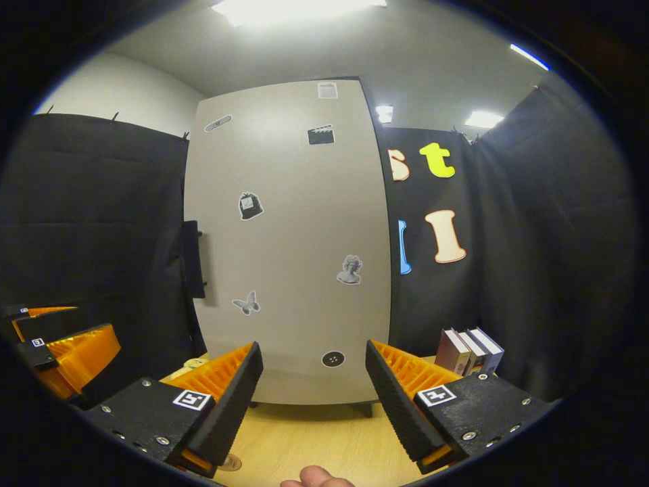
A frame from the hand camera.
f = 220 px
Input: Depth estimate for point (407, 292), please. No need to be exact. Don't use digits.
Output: Ninety-eight centimetres.
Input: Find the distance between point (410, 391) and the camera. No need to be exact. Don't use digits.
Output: Eight centimetres.
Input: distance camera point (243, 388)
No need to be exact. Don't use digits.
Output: Nine centimetres.
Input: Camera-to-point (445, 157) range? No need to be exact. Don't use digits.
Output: One hundred ten centimetres.
